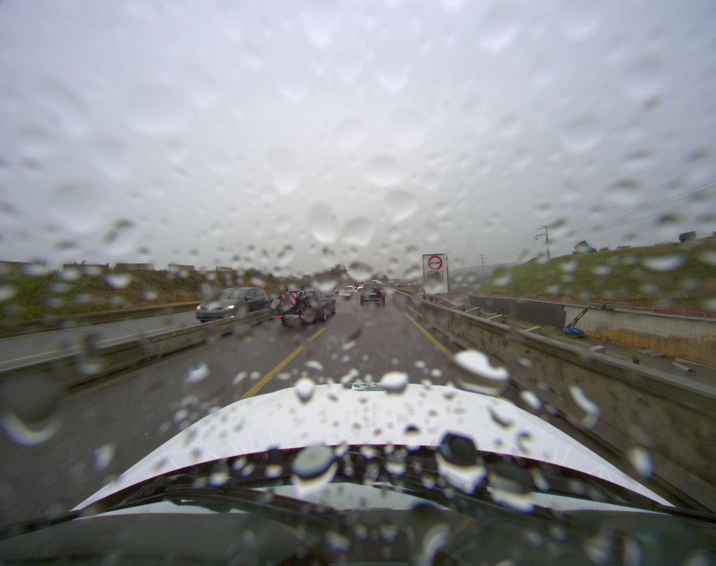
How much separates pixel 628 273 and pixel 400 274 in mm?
63889

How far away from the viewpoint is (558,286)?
7148cm

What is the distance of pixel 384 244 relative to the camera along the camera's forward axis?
13.8m

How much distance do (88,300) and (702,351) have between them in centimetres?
5940

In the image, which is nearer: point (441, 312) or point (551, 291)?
point (441, 312)

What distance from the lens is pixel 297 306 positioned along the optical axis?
30.9ft

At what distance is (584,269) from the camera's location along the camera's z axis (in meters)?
70.0

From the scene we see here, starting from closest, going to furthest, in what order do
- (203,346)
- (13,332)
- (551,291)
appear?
(203,346) < (13,332) < (551,291)

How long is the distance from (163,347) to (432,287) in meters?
10.9

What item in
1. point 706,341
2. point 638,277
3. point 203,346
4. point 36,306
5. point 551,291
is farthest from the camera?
point 551,291

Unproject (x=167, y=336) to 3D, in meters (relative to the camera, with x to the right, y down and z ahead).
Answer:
(-4.48, 1.24, 6.14)

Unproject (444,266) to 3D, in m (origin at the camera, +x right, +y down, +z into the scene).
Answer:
(4.11, -0.76, 13.46)

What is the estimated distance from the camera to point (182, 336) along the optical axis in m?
6.70

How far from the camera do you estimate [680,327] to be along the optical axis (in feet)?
110

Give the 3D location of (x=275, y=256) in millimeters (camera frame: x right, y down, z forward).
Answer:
(-2998, -841, 9207)

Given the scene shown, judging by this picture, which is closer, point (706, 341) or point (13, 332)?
point (13, 332)

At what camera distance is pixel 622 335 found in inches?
1652

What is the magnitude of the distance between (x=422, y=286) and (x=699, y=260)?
57.7 meters

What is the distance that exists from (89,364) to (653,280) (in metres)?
68.2

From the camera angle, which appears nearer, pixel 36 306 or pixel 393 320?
pixel 393 320

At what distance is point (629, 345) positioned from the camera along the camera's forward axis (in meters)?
40.0

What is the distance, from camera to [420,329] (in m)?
13.4

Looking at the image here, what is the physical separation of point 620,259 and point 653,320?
3088cm
